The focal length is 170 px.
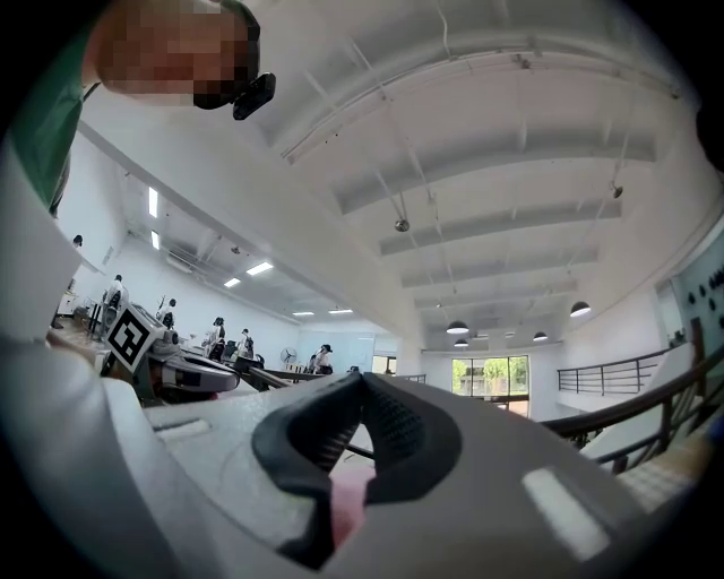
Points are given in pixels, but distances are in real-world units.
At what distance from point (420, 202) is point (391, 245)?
1.321 metres

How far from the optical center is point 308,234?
2.284 meters

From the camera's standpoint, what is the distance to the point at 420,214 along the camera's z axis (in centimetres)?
305.6

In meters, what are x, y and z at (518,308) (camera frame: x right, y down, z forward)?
(5.927, 0.772, 5.169)

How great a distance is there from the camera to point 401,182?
92.88 inches

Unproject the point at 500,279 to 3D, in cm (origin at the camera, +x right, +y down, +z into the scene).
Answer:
(405.5, -23.8, 425.2)

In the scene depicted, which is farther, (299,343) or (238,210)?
(299,343)

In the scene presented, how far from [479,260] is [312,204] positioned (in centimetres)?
413.3

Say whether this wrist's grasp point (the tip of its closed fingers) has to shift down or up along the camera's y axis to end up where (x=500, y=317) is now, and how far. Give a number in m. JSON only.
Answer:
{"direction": "down", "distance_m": 1.145}

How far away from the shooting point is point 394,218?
3.232 m

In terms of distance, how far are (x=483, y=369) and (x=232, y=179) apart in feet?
31.322

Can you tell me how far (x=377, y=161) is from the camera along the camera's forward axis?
83.25 inches

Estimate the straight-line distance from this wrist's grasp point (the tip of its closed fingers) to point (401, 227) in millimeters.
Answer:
2230

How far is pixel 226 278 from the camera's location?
225.52 inches

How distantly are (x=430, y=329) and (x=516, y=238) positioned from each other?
216.03 inches

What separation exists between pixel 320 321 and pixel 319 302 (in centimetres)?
109.7

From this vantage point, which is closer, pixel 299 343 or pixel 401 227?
pixel 401 227

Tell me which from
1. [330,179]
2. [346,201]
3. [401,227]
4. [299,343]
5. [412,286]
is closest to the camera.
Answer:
[401,227]

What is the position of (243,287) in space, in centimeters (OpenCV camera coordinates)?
(-482.2, -0.6, 608.3)

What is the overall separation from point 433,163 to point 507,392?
29.166ft

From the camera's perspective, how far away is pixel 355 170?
2.277m

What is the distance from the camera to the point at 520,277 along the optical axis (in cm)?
393.2

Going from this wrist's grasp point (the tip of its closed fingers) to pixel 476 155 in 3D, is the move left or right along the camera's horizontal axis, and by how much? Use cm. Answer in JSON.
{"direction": "right", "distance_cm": 158.9}

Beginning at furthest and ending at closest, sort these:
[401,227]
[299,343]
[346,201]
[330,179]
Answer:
1. [299,343]
2. [346,201]
3. [330,179]
4. [401,227]

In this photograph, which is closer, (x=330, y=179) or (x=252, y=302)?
(x=330, y=179)

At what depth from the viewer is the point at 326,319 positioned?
7273 mm

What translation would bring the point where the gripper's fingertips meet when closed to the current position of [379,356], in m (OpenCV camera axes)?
(0.673, 2.768, 6.577)
